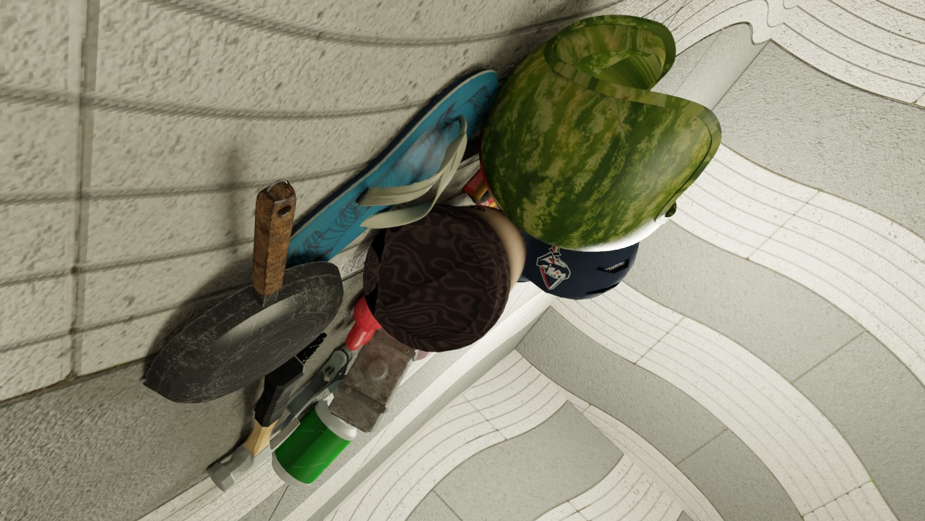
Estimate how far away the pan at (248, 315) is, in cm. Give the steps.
Edge pixels: (293, 189), (162, 397)
Physical size across the line of sight ≈ 21.2 cm
Size in the image = √((293 − 162)² + (397 − 189)²) = 246 px
Focal length ≈ 660 px
Depth = focal length × physical size ÷ size in the image = 660 × 21.2 ÷ 246 = 56.9 cm
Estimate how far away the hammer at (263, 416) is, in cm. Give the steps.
Edge pixels: (300, 361), (221, 490)
Physical size across the line of sight ≈ 19.5 cm
Size in the image = √((300 − 221)² + (490 − 361)²) = 151 px
Depth = focal length × physical size ÷ size in the image = 660 × 19.5 ÷ 151 = 85.2 cm
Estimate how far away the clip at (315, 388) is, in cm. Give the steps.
Edge pixels: (351, 351), (277, 431)
Physical size across the line of sight ≈ 17.0 cm
Size in the image = √((351 − 277)² + (431 − 351)²) = 109 px
Depth = focal length × physical size ÷ size in the image = 660 × 17.0 ÷ 109 = 102.9 cm
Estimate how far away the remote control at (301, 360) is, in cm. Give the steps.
Edge pixels: (264, 383), (326, 336)
Physical size across the line of sight ≈ 10.4 cm
Size in the image = √((326 − 264)² + (383 − 336)²) = 78 px
Depth = focal length × physical size ÷ size in the image = 660 × 10.4 ÷ 78 = 88.0 cm
